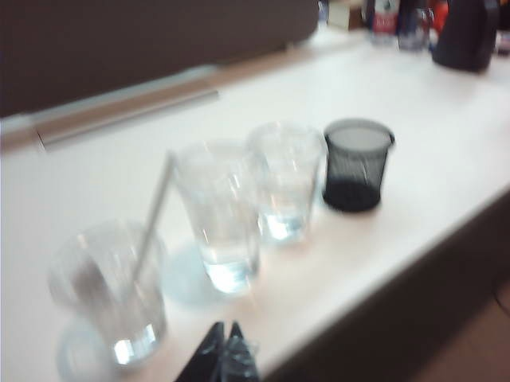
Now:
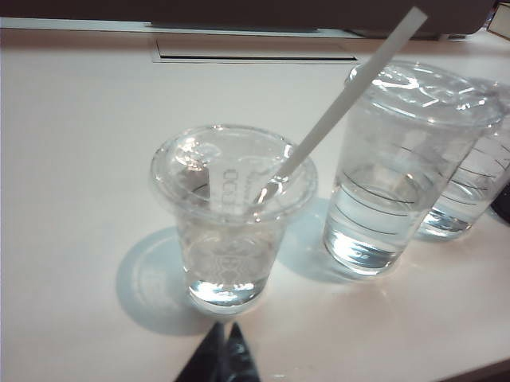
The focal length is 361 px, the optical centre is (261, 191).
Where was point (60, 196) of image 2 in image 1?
out of view
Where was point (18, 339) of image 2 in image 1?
out of view
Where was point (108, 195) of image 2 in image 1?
[30, 298]
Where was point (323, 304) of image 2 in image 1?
[211, 323]
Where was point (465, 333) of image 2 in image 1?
[307, 306]
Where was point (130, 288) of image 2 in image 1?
[67, 366]
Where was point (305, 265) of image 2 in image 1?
[195, 298]
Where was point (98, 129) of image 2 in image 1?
[4, 240]
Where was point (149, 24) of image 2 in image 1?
[23, 114]
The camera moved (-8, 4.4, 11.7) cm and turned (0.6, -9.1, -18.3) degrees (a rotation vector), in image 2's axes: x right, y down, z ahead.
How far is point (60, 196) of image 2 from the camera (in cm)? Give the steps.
In image 1: out of view, so can't triangulate
Estimated depth ≈ 32.5 cm
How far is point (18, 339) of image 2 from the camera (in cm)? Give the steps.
In image 1: out of view, so can't triangulate
Estimated depth ≈ 22.3 cm
